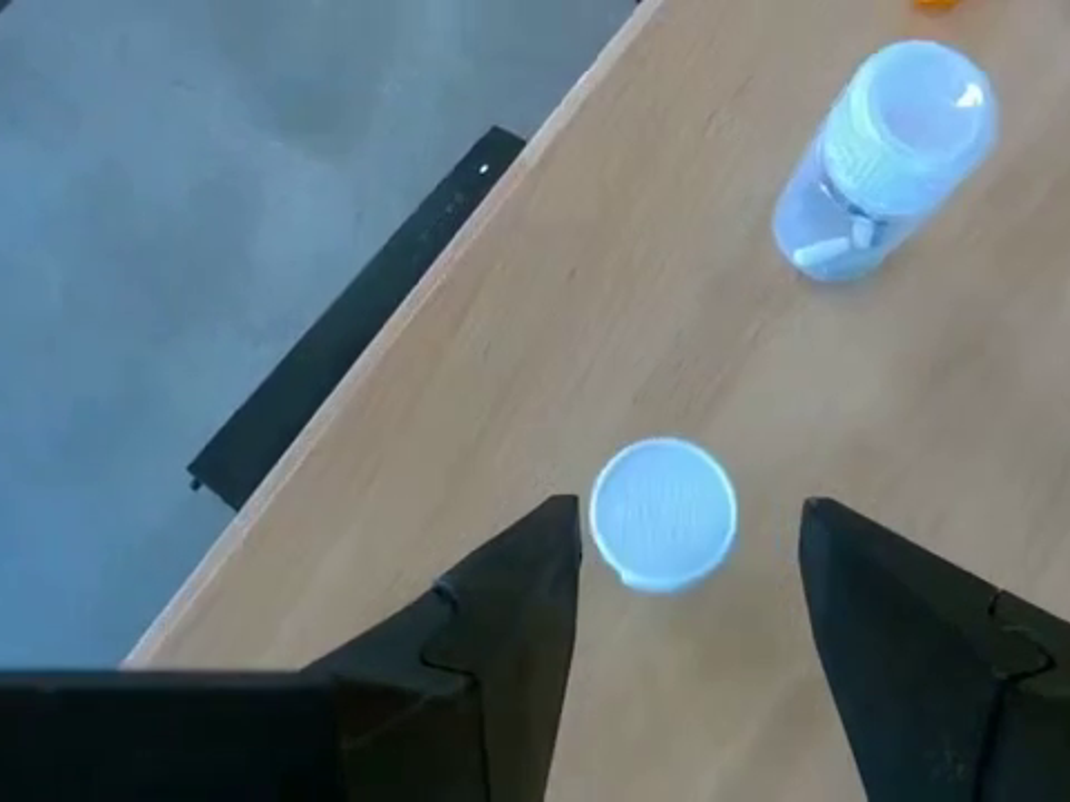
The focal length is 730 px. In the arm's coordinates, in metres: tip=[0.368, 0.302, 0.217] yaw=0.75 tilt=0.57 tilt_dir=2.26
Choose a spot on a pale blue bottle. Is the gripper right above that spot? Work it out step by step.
Pale blue bottle: at (908, 134)
Going straight down, the gripper lands at: (695, 537)
Error right in the picture ≈ 0.045 m
Error up in the picture ≈ 0.079 m
Picture right, in the arm's axes = (cos(yaw), sin(yaw)) = (cos(0.75), sin(0.75)) = (0.732, 0.682)
Picture up, in the arm's axes = (-sin(yaw), cos(yaw)) = (-0.682, 0.732)
Move = error right × picture right + error up × picture up = 0.045 × (0.732, 0.682) + 0.079 × (-0.682, 0.732) = (-0.021, 0.089) m
New position = tip + move = (0.368, 0.302) + (-0.021, 0.089) = (0.347, 0.391) m
Length of the move = √((-0.021)² + 0.089²) = 0.091 m
Lined up (within 0.02 m)? 0.091 ≥ 0.02, so no
